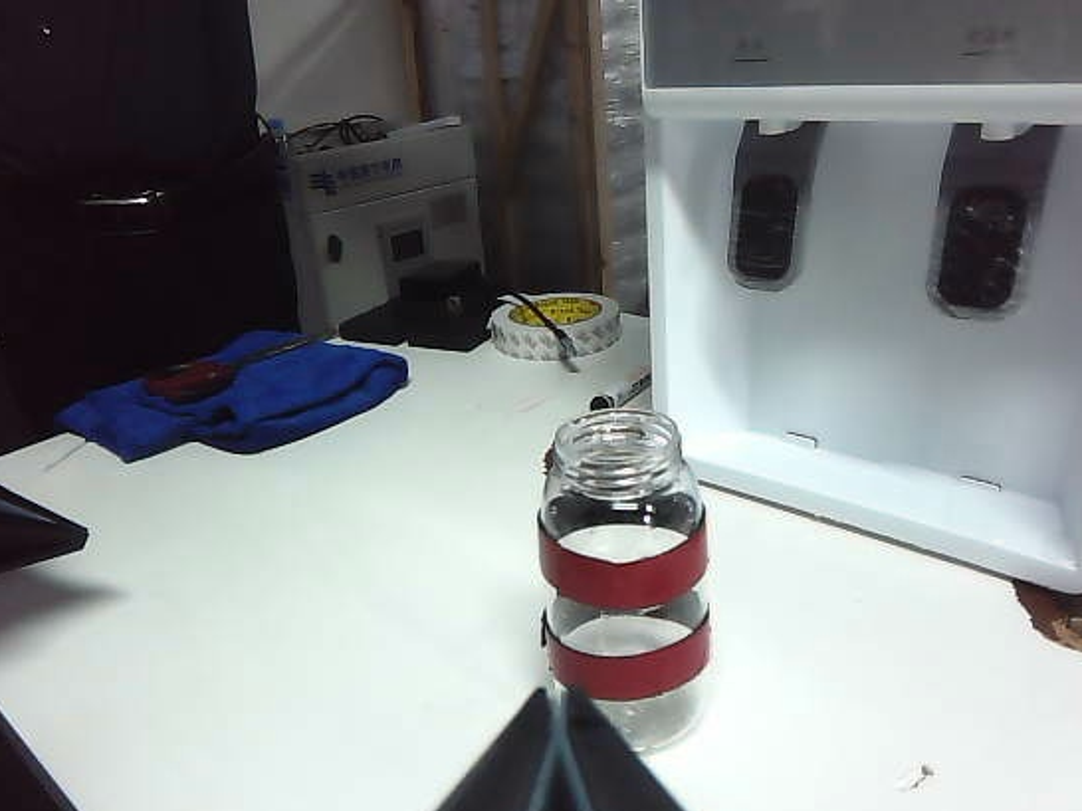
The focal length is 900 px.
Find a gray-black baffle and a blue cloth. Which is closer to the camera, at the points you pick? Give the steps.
Gray-black baffle: pixel (767, 199), depth ≈ 44.2 cm
Blue cloth: pixel (234, 389), depth ≈ 70.4 cm
Compare the depths: 44.2 < 70.4
Answer: gray-black baffle
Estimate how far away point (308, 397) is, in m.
0.666
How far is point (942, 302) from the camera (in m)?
0.398
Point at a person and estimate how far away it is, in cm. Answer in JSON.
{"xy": [96, 161], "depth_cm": 84.3}
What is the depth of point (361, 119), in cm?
230.1
